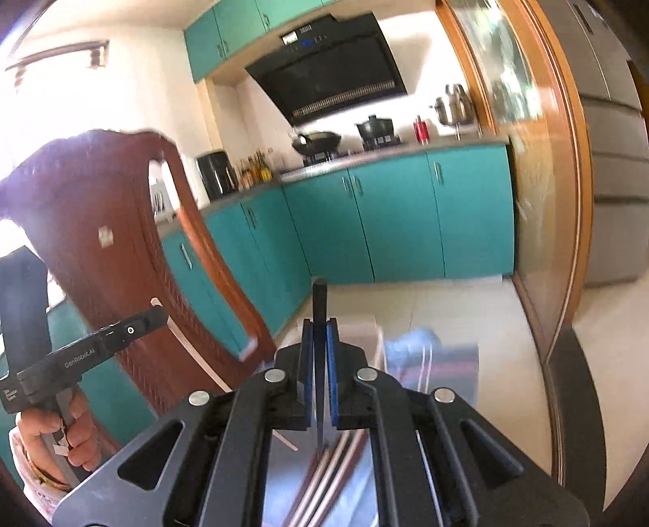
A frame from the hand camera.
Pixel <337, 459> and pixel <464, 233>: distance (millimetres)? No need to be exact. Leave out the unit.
1193
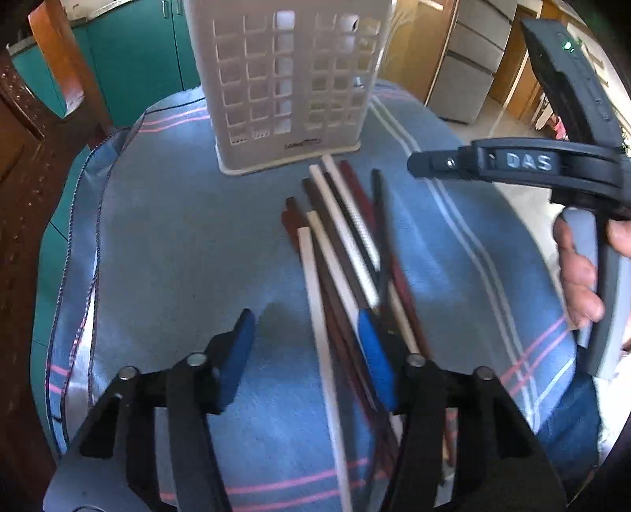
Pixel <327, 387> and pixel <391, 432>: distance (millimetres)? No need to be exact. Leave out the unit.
45
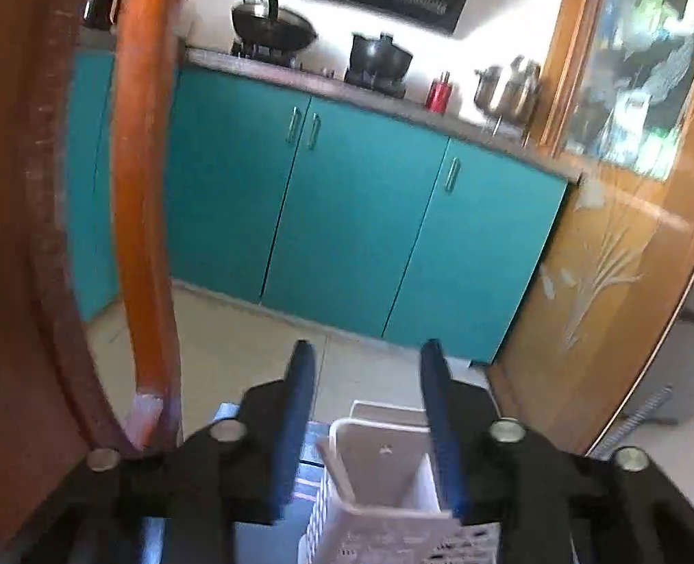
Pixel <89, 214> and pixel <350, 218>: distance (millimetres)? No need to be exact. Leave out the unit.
740
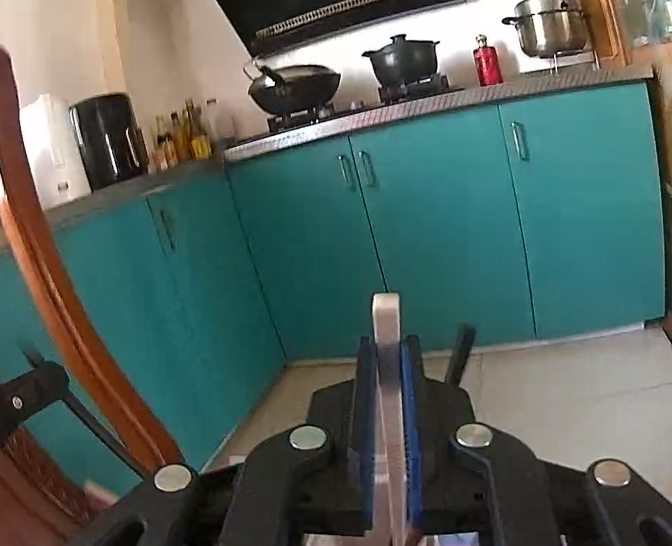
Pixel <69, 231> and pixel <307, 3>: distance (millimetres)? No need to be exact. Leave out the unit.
1176
